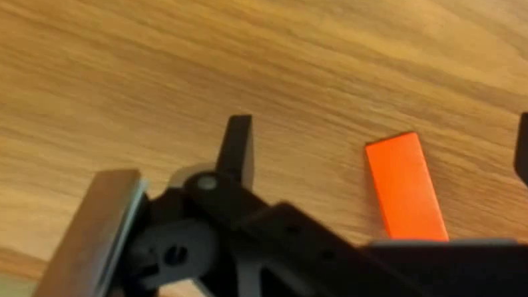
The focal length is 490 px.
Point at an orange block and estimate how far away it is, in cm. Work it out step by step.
Position in the image: (407, 190)
Opposite edges: (377, 200), (433, 184)
Span in pixels = √((433 − 377)² + (200 − 184)²) = 58 px
Physical span ≈ 3.3 cm
Distance = focal length × physical span / span in pixels = 490 × 3.3 / 58 = 27.9 cm
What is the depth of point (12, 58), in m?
0.24
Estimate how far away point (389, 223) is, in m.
0.29
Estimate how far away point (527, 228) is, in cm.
30.5
